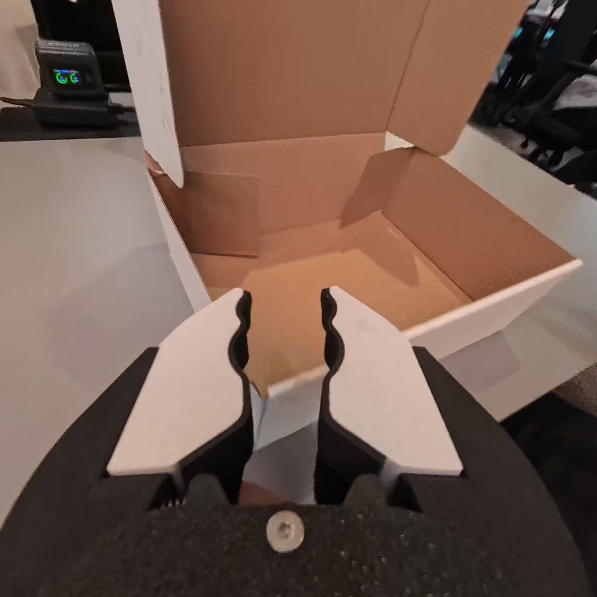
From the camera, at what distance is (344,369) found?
85 mm

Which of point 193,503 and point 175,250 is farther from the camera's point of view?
point 175,250

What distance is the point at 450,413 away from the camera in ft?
0.238

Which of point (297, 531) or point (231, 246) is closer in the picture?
point (297, 531)

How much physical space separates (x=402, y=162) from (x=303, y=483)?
38.3 cm

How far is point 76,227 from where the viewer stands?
35.0cm

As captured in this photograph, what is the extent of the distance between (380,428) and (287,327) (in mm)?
243

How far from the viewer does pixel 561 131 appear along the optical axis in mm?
1759

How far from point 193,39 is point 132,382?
0.989 ft

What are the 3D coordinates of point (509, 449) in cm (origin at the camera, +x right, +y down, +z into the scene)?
(4.4, 3.2, 6.5)

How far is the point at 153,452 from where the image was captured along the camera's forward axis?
0.062 meters

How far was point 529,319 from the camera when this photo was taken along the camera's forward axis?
1.249 feet

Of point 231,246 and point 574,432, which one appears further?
point 574,432

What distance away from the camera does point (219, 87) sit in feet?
0.978

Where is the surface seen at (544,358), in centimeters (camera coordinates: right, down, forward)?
(26.5, 6.7, 34.3)

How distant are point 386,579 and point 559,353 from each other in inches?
16.34

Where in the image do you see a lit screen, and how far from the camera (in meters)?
(66, 77), 0.470 meters

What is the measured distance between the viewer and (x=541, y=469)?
0.334 meters
